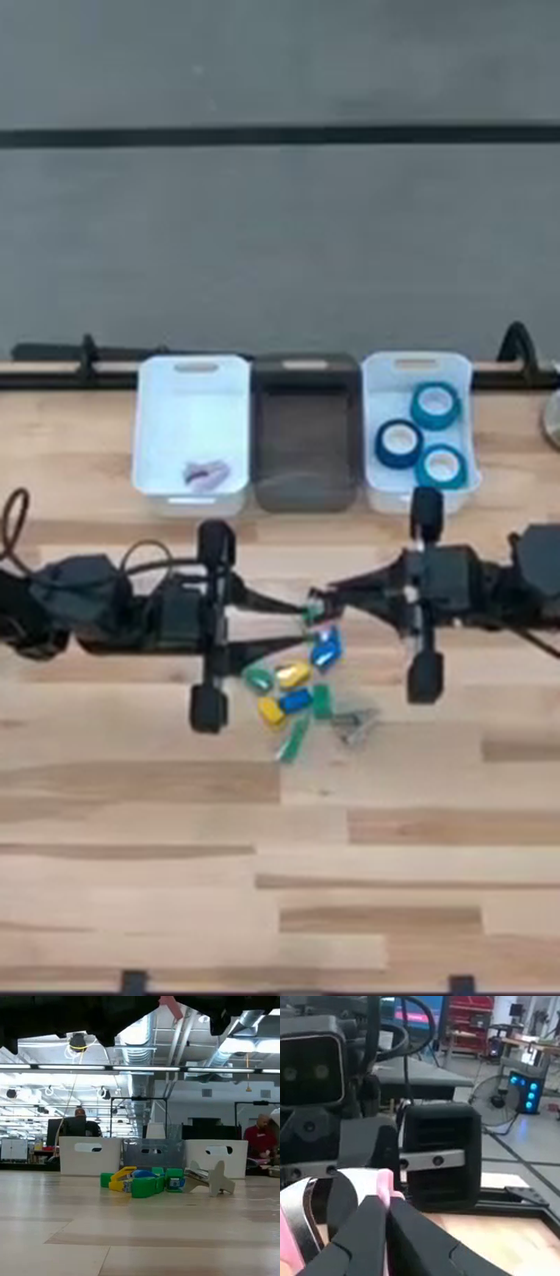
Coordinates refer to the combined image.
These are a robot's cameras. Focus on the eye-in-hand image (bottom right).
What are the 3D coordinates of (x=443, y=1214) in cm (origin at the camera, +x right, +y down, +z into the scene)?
(3.9, 13.6, 65.7)

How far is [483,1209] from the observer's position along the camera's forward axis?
0.680 m

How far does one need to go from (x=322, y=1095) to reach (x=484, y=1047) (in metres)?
5.079

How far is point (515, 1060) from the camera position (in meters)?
5.006

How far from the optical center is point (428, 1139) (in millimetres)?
216

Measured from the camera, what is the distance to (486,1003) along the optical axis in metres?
4.909

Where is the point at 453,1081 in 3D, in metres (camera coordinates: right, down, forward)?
(0.087, -0.153, 1.086)

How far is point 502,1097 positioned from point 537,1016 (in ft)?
4.127

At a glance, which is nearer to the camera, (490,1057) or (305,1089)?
(305,1089)

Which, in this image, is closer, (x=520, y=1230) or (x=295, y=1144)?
(x=295, y=1144)

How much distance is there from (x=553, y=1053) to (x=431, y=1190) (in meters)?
4.932

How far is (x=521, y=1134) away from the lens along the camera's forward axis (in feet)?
13.784

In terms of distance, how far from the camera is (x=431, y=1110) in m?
0.207

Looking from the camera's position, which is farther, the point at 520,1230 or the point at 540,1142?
the point at 540,1142

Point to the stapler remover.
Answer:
[382,1183]

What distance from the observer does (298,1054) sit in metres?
0.200

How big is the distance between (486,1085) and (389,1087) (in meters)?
3.717

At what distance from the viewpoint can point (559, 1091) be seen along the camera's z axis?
5.351 metres
